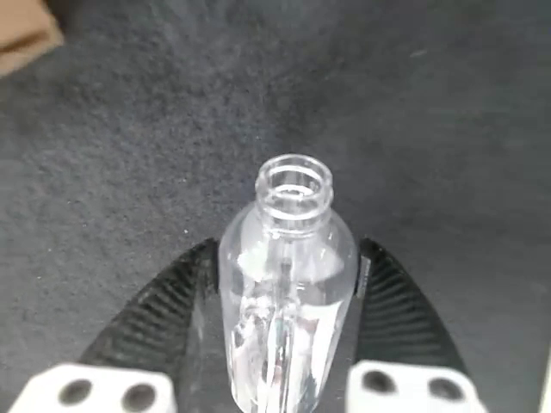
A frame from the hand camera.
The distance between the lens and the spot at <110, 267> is 18.4 centimeters.
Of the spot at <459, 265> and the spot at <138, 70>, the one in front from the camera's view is the spot at <138, 70>.
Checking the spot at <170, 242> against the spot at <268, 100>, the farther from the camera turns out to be the spot at <170, 242>.
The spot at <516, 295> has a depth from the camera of 16.1 centimeters.
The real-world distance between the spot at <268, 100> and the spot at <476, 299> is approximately 12.2 centimeters.
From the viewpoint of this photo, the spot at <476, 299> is 16.6 centimeters away.
